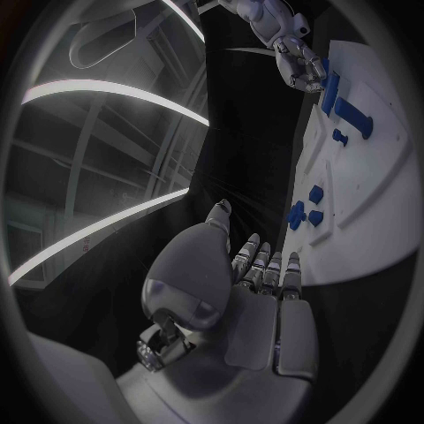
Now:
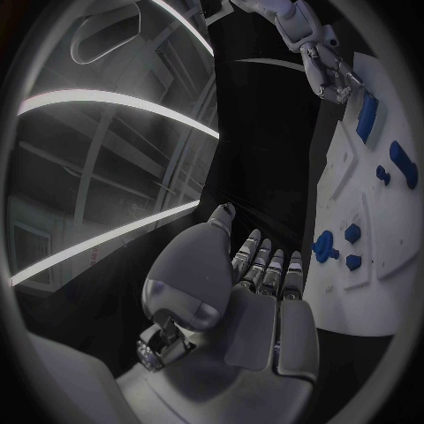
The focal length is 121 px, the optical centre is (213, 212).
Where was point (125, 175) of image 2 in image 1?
[115, 164]
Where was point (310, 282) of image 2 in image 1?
[285, 249]
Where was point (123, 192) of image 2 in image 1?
[113, 181]
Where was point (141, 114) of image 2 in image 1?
[131, 102]
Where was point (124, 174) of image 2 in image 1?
[114, 163]
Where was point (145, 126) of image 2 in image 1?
[135, 114]
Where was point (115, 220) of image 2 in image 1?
[105, 210]
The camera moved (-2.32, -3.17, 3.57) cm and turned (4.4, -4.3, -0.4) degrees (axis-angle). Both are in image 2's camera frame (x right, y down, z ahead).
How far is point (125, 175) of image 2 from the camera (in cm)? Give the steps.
In image 1: (115, 164)
Lens distortion: too large to triangulate
Depth ≈ 204.5 cm
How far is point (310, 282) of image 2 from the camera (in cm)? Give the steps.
In image 1: (285, 249)
Lens distortion: too large to triangulate
Depth ≈ 19.7 cm
